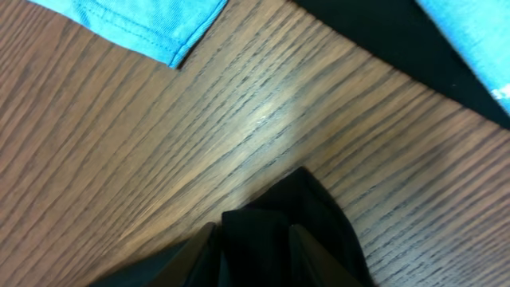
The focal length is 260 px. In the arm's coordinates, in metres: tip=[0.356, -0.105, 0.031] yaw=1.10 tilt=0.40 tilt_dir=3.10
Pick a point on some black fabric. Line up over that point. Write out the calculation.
Black fabric: at (388, 26)
Spot straight below the gripper: (265, 205)
Gap right in the picture ≈ 0.054 m
Gap up in the picture ≈ 0.084 m
Picture right, in the arm's axes = (cos(yaw), sin(yaw)) = (cos(1.10), sin(1.10)) = (0.454, 0.891)
Picture up, in the arm's axes = (-sin(yaw), cos(yaw)) = (-0.891, 0.454)
Move = gap right × picture right + gap up × picture up = 0.054 × (0.454, 0.891) + 0.084 × (-0.891, 0.454) = (-0.050, 0.086) m
New position = tip + move = (0.356, -0.105) + (-0.050, 0.086) = (0.306, -0.019) m
Length of the move = √((-0.050)² + 0.086²) = 0.099 m
Already lined up (within 0.02 m)? 0.099 ≥ 0.02, so no
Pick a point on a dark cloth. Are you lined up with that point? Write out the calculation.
Dark cloth: at (245, 256)
Spot straight below the gripper: (265, 205)
Gap right in the picture ≈ -0.010 m
Gap up in the picture ≈ -0.026 m
Picture right, in the arm's axes = (cos(yaw), sin(yaw)) = (cos(1.10), sin(1.10)) = (0.454, 0.891)
Picture up, in the arm's axes = (-sin(yaw), cos(yaw)) = (-0.891, 0.454)
Move = gap right × picture right + gap up × picture up = -0.010 × (0.454, 0.891) + (-0.026) × (-0.891, 0.454) = (0.019, -0.021) m
New position = tip + move = (0.356, -0.105) + (0.019, -0.021) = (0.375, -0.126) m
Length of the move = √(0.019² + (-0.021)²) = 0.028 m
Lined up (within 0.02 m)? 0.028 ≥ 0.02, so no
